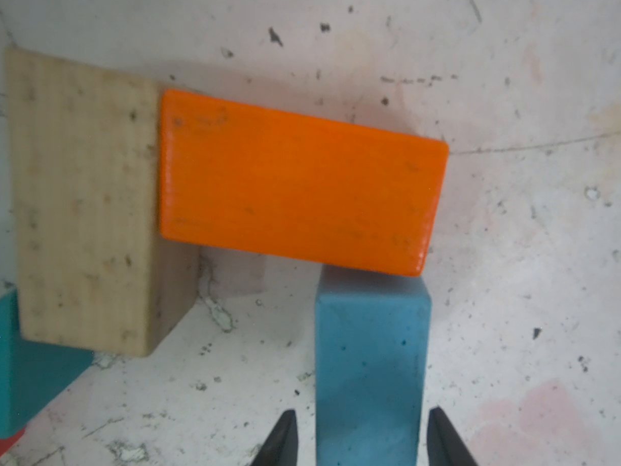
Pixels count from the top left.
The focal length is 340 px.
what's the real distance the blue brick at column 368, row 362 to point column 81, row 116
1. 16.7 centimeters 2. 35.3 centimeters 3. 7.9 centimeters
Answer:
3
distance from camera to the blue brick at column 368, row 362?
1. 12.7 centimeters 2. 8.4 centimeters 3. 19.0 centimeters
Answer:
2
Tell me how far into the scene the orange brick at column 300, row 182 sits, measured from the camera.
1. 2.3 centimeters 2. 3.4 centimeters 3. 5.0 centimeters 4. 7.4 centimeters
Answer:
4
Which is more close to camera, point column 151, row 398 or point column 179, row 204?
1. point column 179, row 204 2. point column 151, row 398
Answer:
1
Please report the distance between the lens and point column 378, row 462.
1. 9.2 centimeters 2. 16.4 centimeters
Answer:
1
